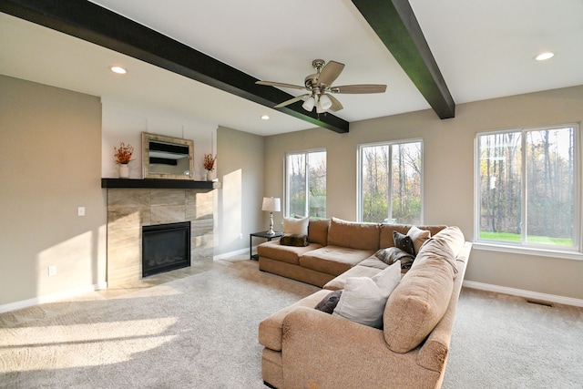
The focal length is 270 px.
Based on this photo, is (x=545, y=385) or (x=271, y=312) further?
(x=271, y=312)

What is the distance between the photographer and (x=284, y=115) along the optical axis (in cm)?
464

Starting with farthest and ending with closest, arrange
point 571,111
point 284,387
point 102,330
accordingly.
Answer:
point 571,111
point 102,330
point 284,387

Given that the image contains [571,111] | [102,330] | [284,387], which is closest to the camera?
[284,387]

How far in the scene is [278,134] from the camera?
6289mm

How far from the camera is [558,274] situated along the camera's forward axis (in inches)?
135

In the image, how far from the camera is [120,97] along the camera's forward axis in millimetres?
3857

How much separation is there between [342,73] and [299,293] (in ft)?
9.21

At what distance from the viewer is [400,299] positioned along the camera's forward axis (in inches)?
54.6

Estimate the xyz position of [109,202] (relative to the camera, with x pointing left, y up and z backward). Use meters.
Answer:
(2.65, -0.12, -3.94)

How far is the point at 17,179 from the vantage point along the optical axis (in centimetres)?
318

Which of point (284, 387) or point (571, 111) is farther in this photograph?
point (571, 111)

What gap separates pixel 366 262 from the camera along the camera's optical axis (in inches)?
137

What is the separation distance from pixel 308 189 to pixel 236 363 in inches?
161

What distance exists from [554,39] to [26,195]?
5.72 meters

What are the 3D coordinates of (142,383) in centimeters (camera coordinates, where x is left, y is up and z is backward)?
(109, -138, -197)

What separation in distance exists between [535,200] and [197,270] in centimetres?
524

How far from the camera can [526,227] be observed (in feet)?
12.2

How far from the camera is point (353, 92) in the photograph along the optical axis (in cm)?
262

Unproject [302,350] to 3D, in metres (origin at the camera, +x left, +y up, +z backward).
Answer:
(-0.07, -0.95, -1.65)

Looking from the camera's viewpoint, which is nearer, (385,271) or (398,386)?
(398,386)

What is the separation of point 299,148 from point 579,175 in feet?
14.3

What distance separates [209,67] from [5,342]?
319 cm
